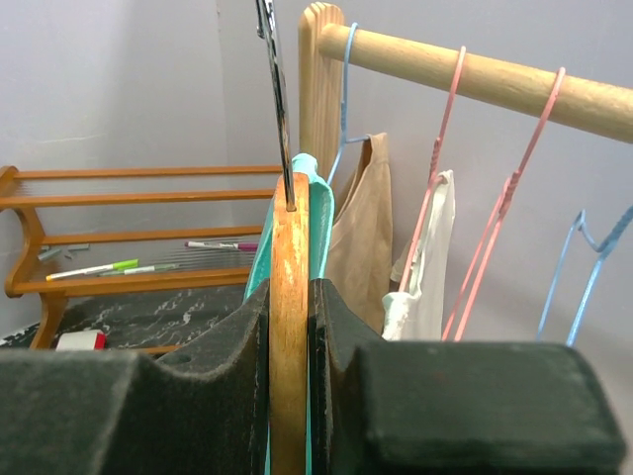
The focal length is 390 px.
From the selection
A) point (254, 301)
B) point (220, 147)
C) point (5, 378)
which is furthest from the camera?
point (220, 147)

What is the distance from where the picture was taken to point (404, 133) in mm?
588

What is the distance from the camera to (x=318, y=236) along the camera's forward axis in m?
0.149

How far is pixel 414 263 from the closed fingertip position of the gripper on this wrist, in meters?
0.234

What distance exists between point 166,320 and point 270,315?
0.748 meters

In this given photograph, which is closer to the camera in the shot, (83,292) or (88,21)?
(88,21)

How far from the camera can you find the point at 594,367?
51.4 centimetres

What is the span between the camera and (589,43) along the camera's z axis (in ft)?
1.326

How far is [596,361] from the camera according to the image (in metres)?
0.509

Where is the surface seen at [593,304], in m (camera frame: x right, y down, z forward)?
(0.350, 0.080, 0.486)

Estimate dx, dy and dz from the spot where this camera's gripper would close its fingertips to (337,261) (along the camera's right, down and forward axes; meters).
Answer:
(0.032, 0.007, 0.305)

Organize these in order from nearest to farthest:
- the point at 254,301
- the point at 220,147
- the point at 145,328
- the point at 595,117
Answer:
the point at 254,301 → the point at 595,117 → the point at 145,328 → the point at 220,147

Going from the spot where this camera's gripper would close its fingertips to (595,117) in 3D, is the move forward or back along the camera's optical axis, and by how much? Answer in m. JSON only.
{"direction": "forward", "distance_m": 0.081}

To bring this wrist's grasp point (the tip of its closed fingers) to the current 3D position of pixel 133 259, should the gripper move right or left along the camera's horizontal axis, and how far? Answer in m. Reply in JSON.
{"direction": "left", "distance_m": 0.316}

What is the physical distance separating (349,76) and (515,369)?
64.6 centimetres

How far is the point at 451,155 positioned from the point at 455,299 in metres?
0.231

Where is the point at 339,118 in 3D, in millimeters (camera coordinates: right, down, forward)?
(24, -131, 416)

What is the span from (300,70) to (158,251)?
487 mm

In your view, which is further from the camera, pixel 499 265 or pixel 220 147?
pixel 220 147

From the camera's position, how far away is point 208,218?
92.6cm

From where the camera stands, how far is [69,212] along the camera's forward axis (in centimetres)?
72.2

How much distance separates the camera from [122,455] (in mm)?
29

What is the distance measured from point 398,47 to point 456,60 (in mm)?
50

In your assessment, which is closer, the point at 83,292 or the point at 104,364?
the point at 104,364

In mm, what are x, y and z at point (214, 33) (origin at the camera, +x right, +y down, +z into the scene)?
(-207, -417, 774)

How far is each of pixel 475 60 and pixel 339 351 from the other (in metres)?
0.260

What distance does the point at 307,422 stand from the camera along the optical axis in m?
0.106
